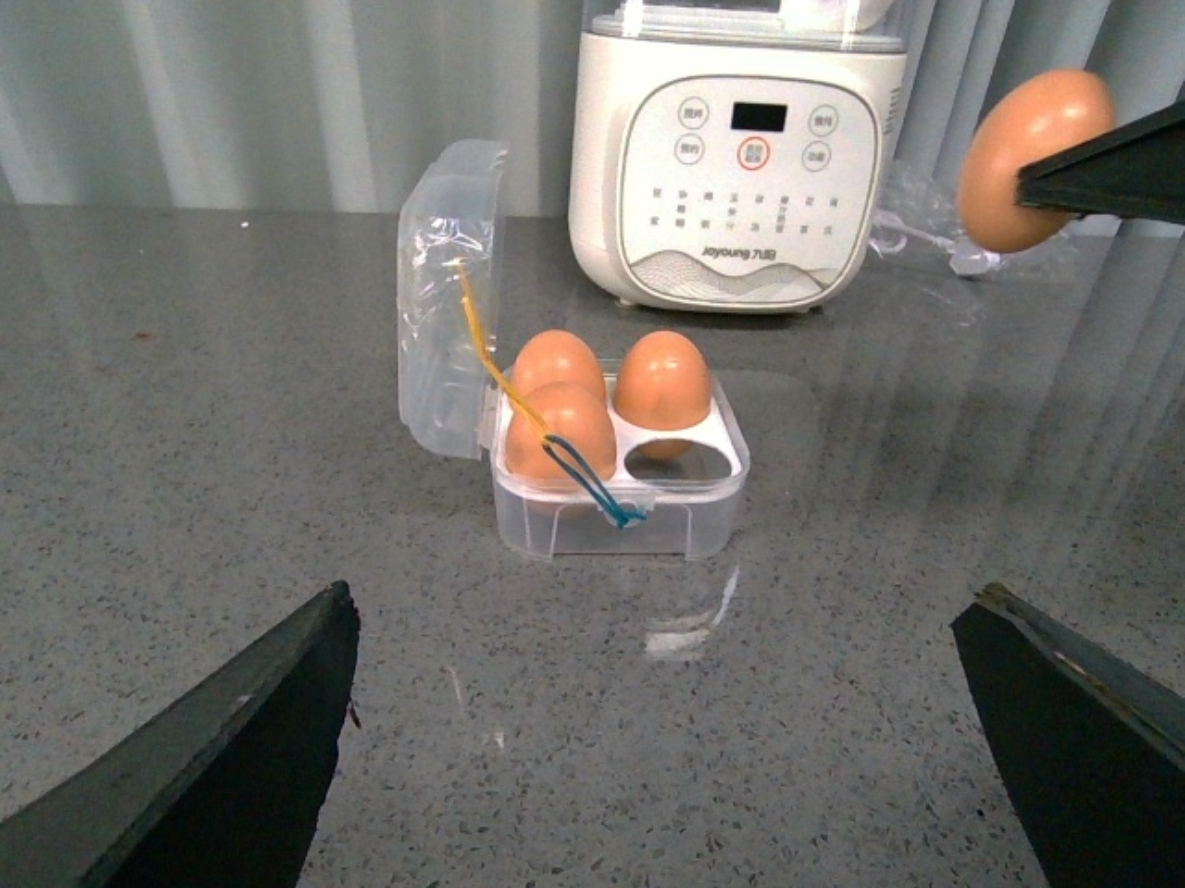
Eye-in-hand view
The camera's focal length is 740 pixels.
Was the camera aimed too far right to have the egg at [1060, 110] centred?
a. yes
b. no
b

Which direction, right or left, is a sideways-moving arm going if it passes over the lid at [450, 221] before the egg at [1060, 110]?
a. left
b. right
b

